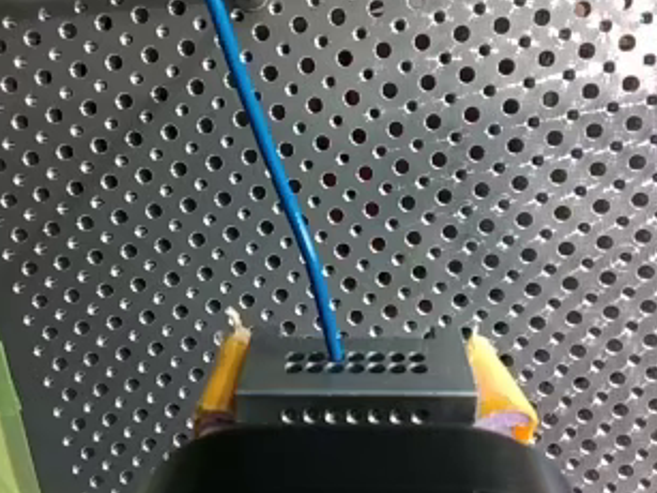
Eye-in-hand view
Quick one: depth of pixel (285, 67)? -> ~13.4 in.
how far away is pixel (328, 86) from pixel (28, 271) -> ~8.0 in.
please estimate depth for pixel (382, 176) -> ~13.7 in.
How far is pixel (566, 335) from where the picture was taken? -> ~14.2 in.
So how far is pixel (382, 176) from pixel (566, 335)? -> ~5.4 in.
